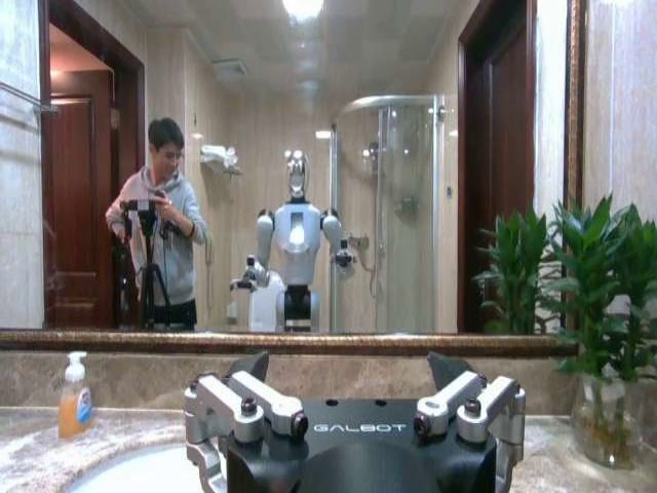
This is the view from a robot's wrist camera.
Q: checking depth order, the point at (x=37, y=302) or the point at (x=25, y=345) nearer the camera? Reply in plain English.
A: It's the point at (x=25, y=345).
Q: Let me know the depth of the point at (x=141, y=67). I need it in metres. Reply in plain English.
A: The camera is 1.99 m from the point at (x=141, y=67).
Q: I need to know: is the point at (x=41, y=135) over 3 m from the camera? Write 1 for yes and 0 for no.
A: 0
Q: Who's farther from the camera here, the point at (x=507, y=37) or the point at (x=113, y=450)? Reply in plain English.
A: It would be the point at (x=507, y=37).
